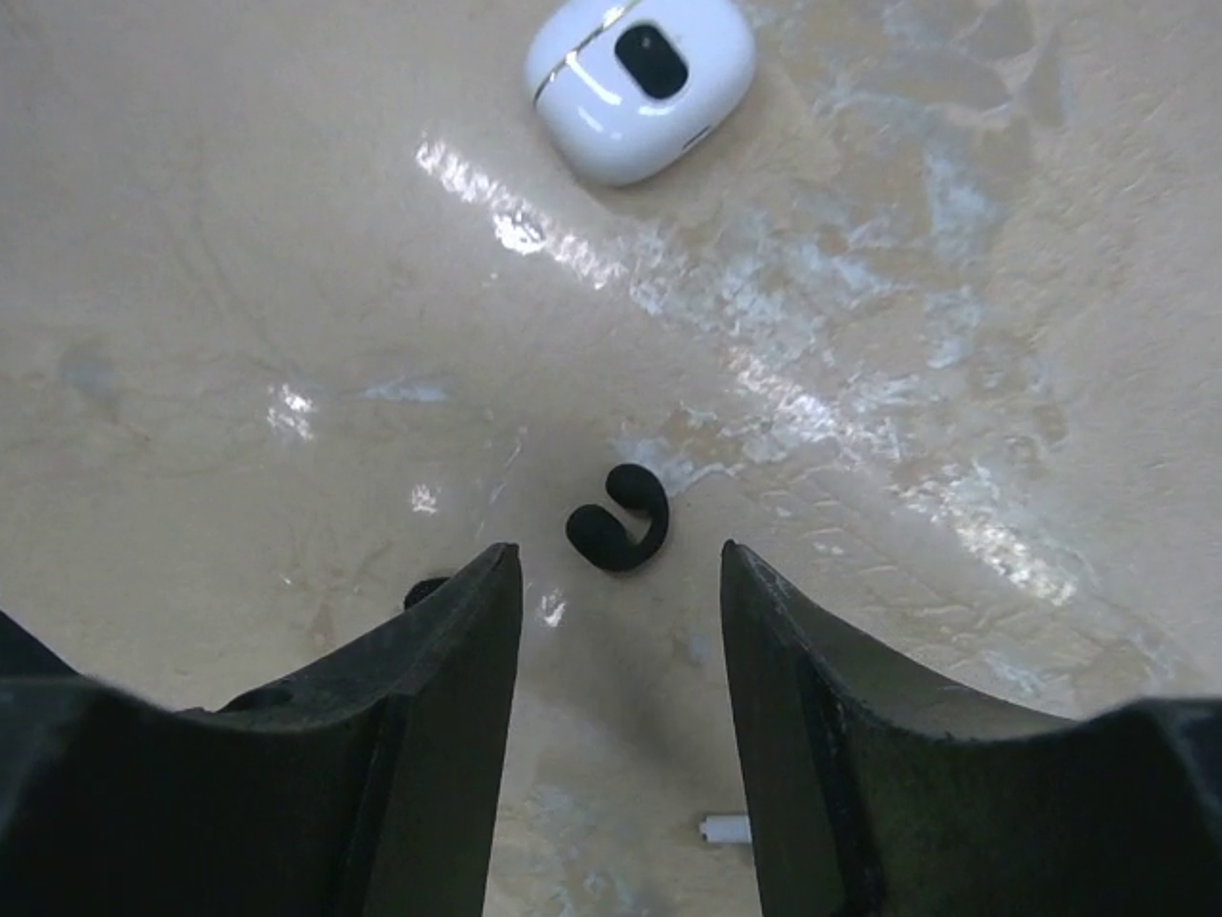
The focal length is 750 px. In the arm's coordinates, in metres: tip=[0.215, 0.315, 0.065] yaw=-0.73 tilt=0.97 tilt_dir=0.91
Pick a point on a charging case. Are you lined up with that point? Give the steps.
Charging case: pixel (634, 81)
Going straight down, the gripper lands at: (638, 554)
Offset right in the image ≈ 0.003 m
Offset up in the image ≈ 0.109 m
Image right, in the arm's axes = (cos(yaw), sin(yaw)) = (cos(-0.73), sin(-0.73)) = (0.745, -0.667)
Image up, in the arm's axes = (-sin(yaw), cos(yaw)) = (0.667, 0.745)
Move = offset right × image right + offset up × image up = 0.003 × (0.745, -0.667) + 0.109 × (0.667, 0.745) = (0.075, 0.079) m
Goal = tip + move = (0.215, 0.315) + (0.075, 0.079) = (0.290, 0.394) m
Length of the move = √(0.075² + 0.079²) = 0.109 m
Lined up (within 0.02 m)? 0.109 ≥ 0.02, so no
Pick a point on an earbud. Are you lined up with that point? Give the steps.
Earbud: pixel (596, 533)
Going straight down, the gripper lands at: (638, 554)
Offset right in the image ≈ -0.010 m
Offset up in the image ≈ 0.005 m
Image right, in the arm's axes = (cos(yaw), sin(yaw)) = (cos(-0.73), sin(-0.73)) = (0.745, -0.667)
Image up, in the arm's axes = (-sin(yaw), cos(yaw)) = (0.667, 0.745)
Move = offset right × image right + offset up × image up = -0.010 × (0.745, -0.667) + 0.005 × (0.667, 0.745) = (-0.004, 0.010) m
Goal = tip + move = (0.215, 0.315) + (-0.004, 0.010) = (0.211, 0.325) m
Length of the move = √((-0.004)² + 0.010²) = 0.011 m
Lined up (within 0.02 m)? 0.011 < 0.02, so yes
